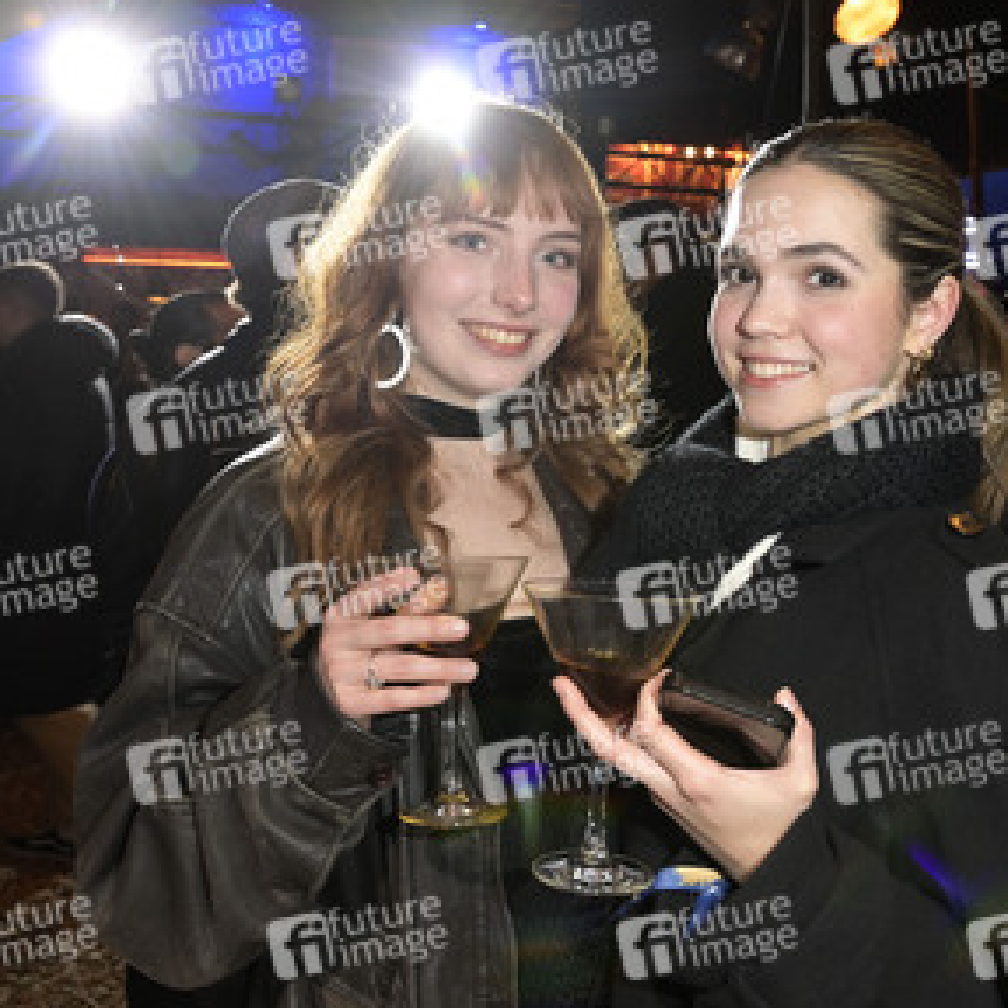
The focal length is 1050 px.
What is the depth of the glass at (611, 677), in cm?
60.5
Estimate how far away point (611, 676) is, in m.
0.556
